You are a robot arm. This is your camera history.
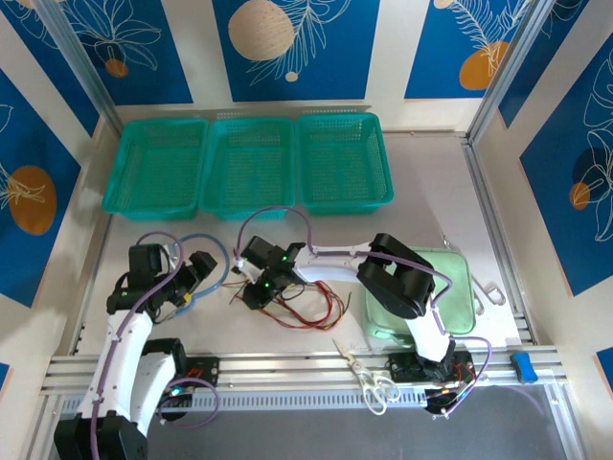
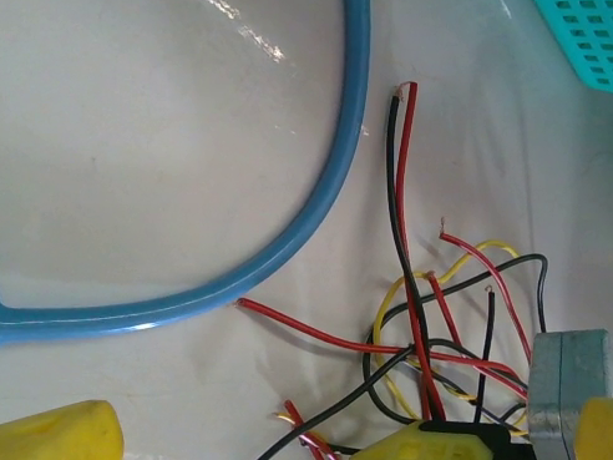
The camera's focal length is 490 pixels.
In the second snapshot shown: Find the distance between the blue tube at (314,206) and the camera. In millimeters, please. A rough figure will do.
186 mm.
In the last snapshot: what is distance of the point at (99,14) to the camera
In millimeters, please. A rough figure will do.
140 mm.
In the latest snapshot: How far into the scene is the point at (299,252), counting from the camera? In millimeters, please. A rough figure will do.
191 mm.
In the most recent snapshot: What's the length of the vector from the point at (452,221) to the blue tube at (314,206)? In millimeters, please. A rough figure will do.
90 mm.
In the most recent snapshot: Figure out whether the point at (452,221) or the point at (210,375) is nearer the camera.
The point at (210,375).
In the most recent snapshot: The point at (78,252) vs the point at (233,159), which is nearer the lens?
The point at (78,252).
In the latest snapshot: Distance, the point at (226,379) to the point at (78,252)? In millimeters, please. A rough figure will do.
69 mm.
